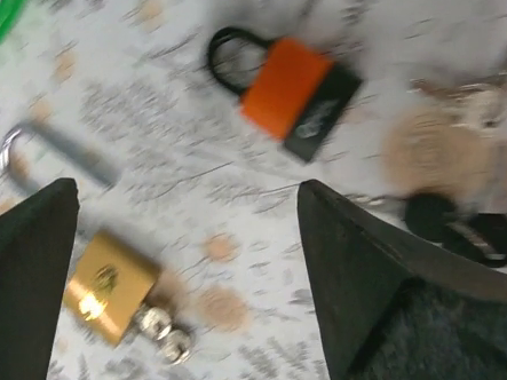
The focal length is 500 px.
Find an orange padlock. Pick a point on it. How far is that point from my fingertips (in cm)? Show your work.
Where the fingertips would meet: at (187, 191), depth ≈ 14.9 cm
Orange padlock: at (294, 101), depth ≈ 21.8 cm
Forward = object depth − fingertip depth = 21.8 − 14.9 = 6.9 cm
Right of the fingertips ≈ 4.7 cm
Down from the fingertips ≈ -3.1 cm
Straight-line distance = √(forward² + right² + down²) = √(6.9² + 4.7² + (-3.1)²) = 8.9 cm
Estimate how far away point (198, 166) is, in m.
0.267
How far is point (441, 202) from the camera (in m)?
0.222
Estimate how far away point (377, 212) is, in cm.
23.7
